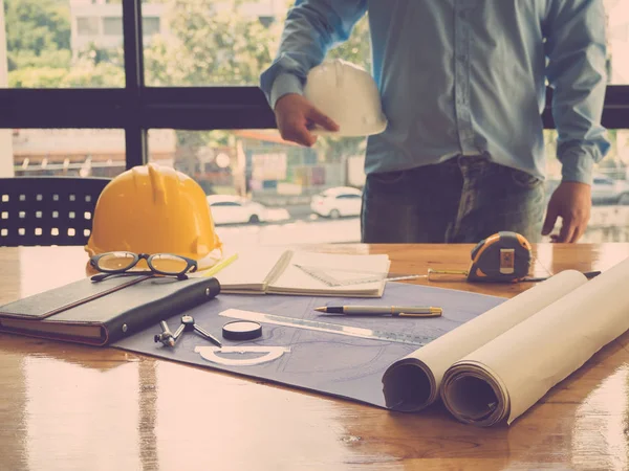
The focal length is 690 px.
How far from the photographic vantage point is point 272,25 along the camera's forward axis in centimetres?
255

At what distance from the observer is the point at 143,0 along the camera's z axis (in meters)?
2.54

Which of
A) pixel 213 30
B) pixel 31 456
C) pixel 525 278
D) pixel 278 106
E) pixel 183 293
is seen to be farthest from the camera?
pixel 213 30

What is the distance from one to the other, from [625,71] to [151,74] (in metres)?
1.70

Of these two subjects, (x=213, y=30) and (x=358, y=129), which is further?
(x=213, y=30)

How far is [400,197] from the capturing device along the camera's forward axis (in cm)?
170

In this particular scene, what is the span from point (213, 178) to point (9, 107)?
77 centimetres

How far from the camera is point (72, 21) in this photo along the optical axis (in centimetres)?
258

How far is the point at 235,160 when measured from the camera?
2592mm

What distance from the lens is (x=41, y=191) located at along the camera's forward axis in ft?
5.64

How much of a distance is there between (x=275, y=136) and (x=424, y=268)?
56.7 inches

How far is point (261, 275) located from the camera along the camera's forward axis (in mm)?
1096

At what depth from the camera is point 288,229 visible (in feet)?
8.76

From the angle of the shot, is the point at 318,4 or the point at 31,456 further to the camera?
the point at 318,4

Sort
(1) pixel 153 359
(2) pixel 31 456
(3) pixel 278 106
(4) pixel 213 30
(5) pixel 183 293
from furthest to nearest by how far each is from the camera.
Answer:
(4) pixel 213 30 > (3) pixel 278 106 > (5) pixel 183 293 > (1) pixel 153 359 > (2) pixel 31 456

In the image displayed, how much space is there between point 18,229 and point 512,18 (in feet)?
4.32

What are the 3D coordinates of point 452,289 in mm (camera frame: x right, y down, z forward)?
(213, 83, 1068)

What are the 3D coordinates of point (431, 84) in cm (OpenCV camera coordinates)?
(29, -37, 170)

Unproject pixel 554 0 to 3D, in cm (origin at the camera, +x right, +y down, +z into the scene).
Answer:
(59, -58, 172)

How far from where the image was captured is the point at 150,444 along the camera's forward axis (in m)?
0.57

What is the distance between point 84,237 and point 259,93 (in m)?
0.98

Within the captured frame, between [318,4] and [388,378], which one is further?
[318,4]

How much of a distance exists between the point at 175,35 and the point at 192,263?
5.64 feet
